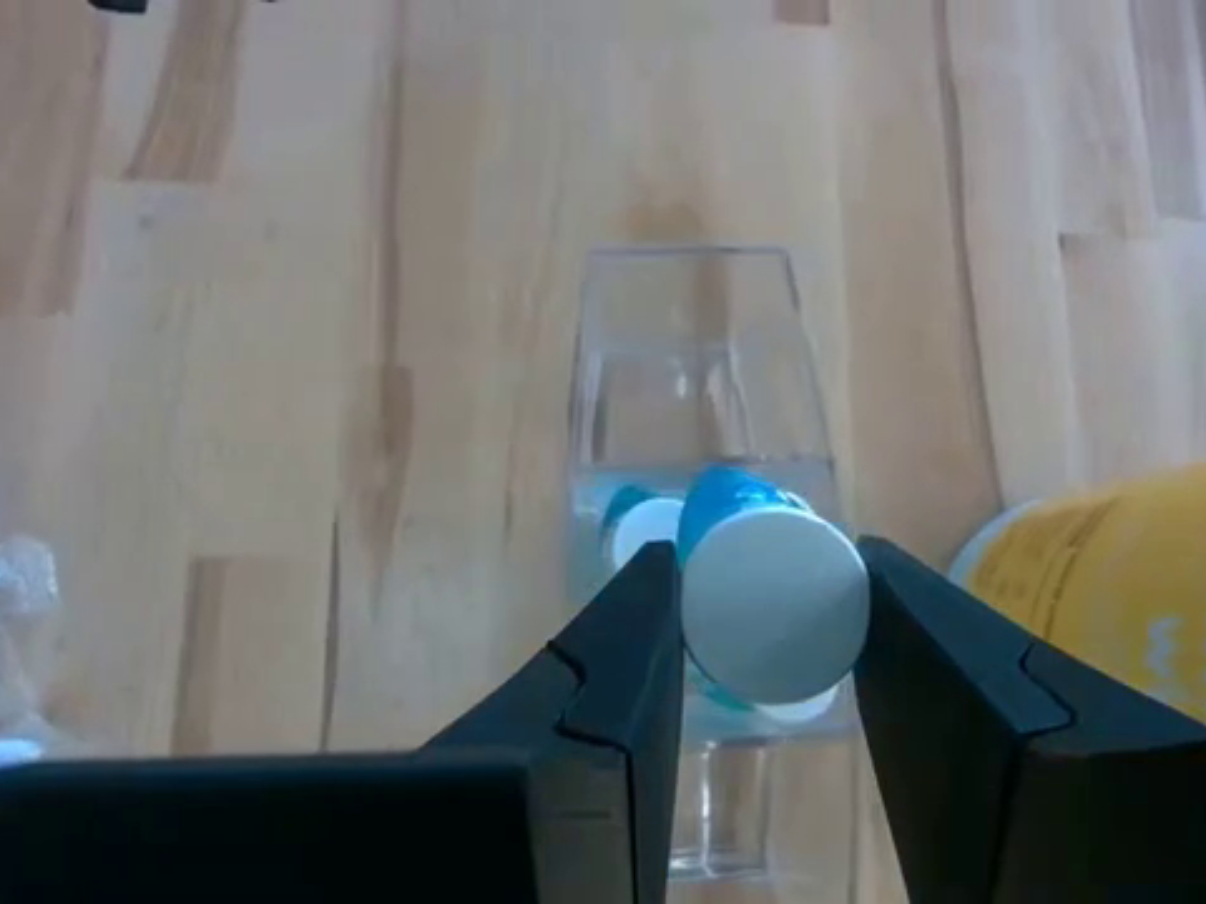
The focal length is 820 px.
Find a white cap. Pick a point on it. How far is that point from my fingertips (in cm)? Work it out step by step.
Where the fingertips would meet: pixel (780, 582), depth ≈ 10.9 cm
White cap: pixel (775, 573), depth ≈ 9.1 cm
Ahead = object depth − fingertip depth = 9.1 − 10.9 = -1.8 cm
Right of the fingertips ≈ -0.2 cm
Down from the fingertips ≈ -0.4 cm
Total distance = √(ahead² + right² + down²) = √((-1.8)² + (-0.2)² + (-0.4)²) = 1.9 cm
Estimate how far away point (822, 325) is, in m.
0.29
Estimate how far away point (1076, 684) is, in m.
0.07
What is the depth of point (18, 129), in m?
0.27
